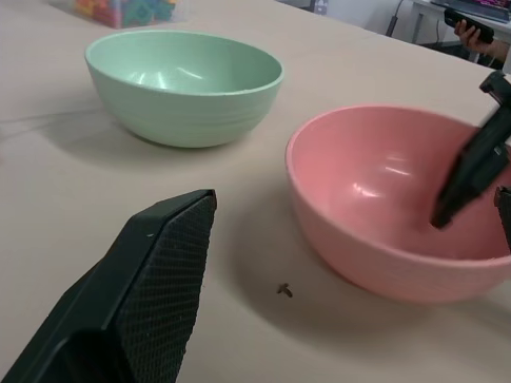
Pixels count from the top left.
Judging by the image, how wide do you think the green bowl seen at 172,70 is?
11.5 cm
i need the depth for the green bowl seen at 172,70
36.7 cm
